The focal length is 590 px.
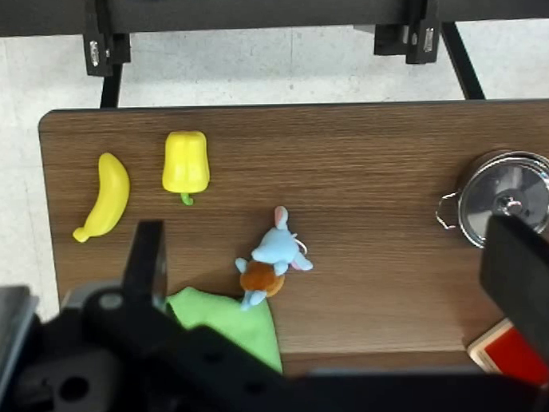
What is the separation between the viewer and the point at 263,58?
1.187 metres

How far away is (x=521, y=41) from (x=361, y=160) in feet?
2.635

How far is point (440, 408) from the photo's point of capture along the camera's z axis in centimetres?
9.6

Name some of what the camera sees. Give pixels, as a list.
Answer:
- towel [235, 324]

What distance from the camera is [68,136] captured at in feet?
1.821

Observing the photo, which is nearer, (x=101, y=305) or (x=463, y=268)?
(x=101, y=305)

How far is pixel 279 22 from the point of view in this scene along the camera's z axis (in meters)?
0.486

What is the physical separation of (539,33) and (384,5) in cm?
87.3

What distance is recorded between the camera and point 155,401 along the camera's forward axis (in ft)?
0.324

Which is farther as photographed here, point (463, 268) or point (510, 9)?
point (463, 268)

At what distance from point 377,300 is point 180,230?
0.763ft

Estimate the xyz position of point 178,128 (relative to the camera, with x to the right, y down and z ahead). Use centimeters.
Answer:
(-9.4, -7.6, 56.0)

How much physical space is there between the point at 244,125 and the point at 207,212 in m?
0.101

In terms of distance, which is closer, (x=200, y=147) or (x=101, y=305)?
(x=101, y=305)

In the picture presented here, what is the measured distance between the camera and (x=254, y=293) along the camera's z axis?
608 mm

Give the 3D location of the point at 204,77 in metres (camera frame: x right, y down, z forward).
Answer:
(-0.145, -0.266, 1.194)

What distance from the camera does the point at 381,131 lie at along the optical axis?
0.581 meters

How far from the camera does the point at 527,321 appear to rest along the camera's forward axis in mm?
150
